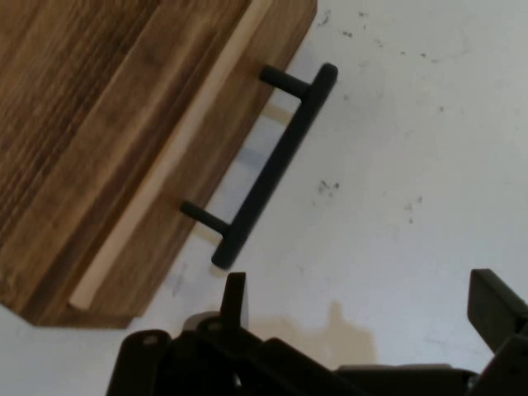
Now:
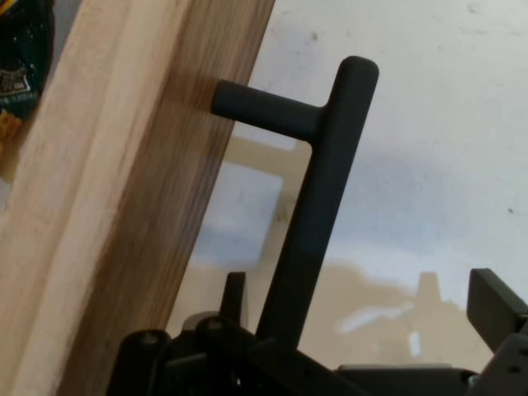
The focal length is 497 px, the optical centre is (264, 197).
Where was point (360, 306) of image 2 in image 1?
[447, 262]
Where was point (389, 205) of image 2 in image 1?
[474, 209]
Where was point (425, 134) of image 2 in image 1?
[501, 174]
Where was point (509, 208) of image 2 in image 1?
out of view
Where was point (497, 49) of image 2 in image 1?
out of view
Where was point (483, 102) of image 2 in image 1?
out of view
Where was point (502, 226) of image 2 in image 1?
out of view
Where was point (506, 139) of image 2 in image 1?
out of view
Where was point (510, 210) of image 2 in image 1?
out of view
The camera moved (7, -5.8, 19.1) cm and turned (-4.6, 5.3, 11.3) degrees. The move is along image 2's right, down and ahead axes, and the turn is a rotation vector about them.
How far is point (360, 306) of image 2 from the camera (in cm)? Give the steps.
Same point in image 1: (447, 262)
Lens distortion: small
Without the rotation = (447, 262) rotated by (4.6, -5.3, -11.3) degrees = (401, 189)
Shift in y = 189 - 306 = -117 px
Pixels from centre = 189 - 197 = -8 px
Depth = (focal length × move down - pixels from centre × move ahead) / shift = (497 × (-5.8) - (-8) × 19.1) / (-117) = (-2882.6 - (-152.8)) / (-117) = -2729.8 / (-117) = 23.3 cm
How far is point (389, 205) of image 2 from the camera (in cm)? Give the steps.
Same point in image 1: (474, 209)
Lens distortion: small
Without the rotation = (474, 209) rotated by (4.6, -5.3, -11.3) degrees = (417, 134)
Shift in y = 134 - 205 = -71 px
Pixels from centre = 134 - 197 = -63 px
Depth = (focal length × move down - pixels from centre × move ahead) / shift = (497 × (-5.8) - (-63) × 19.1) / (-71) = (-2882.6 - (-1203.3)) / (-71) = -1679.3 / (-71) = 23.7 cm
